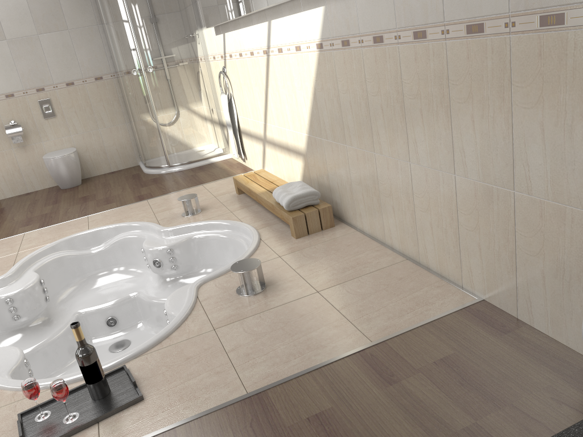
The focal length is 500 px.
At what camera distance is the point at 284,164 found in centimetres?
386

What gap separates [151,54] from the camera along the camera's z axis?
4.91 meters

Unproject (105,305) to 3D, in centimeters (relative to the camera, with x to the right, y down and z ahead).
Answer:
(-130, 61, 353)

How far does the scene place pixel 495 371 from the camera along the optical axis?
1.63m

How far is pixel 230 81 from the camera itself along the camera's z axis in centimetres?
461

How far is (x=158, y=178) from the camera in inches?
201

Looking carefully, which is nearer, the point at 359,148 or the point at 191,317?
the point at 191,317

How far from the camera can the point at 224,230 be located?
3452mm

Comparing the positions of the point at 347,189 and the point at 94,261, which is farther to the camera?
the point at 94,261

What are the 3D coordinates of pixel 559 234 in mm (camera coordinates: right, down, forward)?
(838, 51, 1580)

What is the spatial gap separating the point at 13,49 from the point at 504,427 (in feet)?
18.5

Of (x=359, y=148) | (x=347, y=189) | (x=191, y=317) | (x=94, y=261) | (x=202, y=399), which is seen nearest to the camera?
(x=202, y=399)

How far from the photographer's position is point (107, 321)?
3.56 metres

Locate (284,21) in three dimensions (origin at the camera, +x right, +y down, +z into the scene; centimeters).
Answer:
(-4, -120, 308)

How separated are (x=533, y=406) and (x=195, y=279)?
2.50 m

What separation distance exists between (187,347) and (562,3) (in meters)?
1.76

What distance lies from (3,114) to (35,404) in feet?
14.3

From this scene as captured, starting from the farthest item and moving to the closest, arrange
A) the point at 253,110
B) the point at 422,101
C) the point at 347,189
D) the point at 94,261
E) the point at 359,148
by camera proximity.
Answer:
the point at 253,110, the point at 94,261, the point at 347,189, the point at 359,148, the point at 422,101

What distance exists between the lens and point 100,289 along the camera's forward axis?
12.3ft

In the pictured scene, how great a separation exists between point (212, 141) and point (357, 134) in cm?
297

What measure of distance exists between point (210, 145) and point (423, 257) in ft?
11.3

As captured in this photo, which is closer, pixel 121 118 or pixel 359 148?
pixel 359 148

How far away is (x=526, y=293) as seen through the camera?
5.88ft
